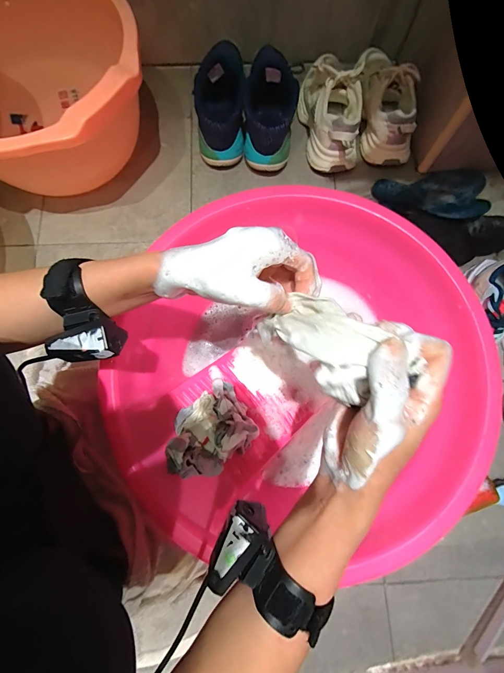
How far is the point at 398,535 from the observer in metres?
0.344

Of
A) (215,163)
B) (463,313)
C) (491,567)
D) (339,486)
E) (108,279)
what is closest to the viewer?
(339,486)

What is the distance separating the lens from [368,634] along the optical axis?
448mm

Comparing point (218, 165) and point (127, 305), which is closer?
point (127, 305)

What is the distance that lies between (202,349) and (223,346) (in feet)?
0.120

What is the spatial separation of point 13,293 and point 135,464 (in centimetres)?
21.9

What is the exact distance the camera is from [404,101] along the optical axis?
0.622 m

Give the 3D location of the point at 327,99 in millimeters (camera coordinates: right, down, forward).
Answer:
(144, -454, 580)

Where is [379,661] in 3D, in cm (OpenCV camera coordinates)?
(18.5, 47.4, 44.3)

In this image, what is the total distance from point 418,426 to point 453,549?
1.403ft

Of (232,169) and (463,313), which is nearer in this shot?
(463,313)

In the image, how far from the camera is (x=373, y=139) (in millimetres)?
629

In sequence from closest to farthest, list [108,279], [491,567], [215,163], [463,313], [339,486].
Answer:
1. [339,486]
2. [108,279]
3. [463,313]
4. [491,567]
5. [215,163]

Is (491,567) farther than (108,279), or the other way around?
(491,567)

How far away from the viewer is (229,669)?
221mm

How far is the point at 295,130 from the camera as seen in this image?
673 mm

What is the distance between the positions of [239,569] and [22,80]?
2.880 ft

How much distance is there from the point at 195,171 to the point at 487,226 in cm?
60.9

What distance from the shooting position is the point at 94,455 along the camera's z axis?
492mm

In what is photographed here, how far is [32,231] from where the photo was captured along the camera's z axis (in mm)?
626

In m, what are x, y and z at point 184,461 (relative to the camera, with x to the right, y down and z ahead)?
(-0.074, 0.137, 0.332)

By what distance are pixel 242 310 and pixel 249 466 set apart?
0.875ft

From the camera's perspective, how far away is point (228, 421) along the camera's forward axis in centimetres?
37.0
